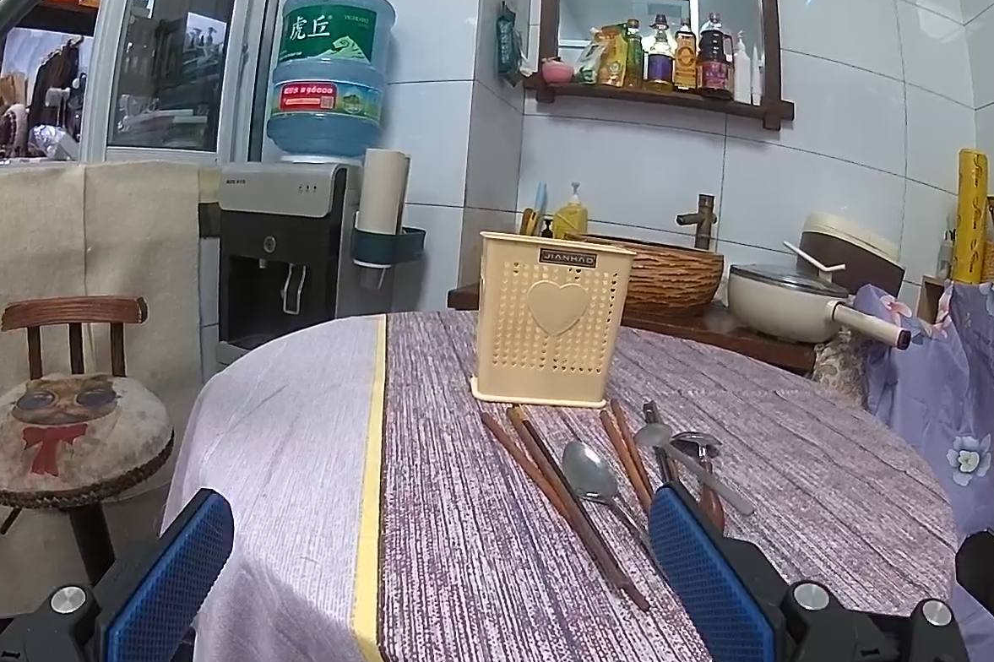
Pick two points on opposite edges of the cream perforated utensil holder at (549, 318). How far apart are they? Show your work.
Physical size ≈ 13.1 cm
Opposite edges: (479, 315), (617, 330)
Size in pixels = √((617 - 479)² + (330 - 315)²) = 139 px
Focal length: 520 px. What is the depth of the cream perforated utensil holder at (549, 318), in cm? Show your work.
Depth = focal length · physical size / size in pixels = 520 · 13.1 / 139 = 49.0 cm
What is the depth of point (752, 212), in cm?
118.6
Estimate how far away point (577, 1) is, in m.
1.25
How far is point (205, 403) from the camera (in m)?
0.41
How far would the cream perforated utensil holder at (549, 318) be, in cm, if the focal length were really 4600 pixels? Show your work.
Depth = focal length · physical size / size in pixels = 4600 · 13.1 / 139 = 433.5 cm
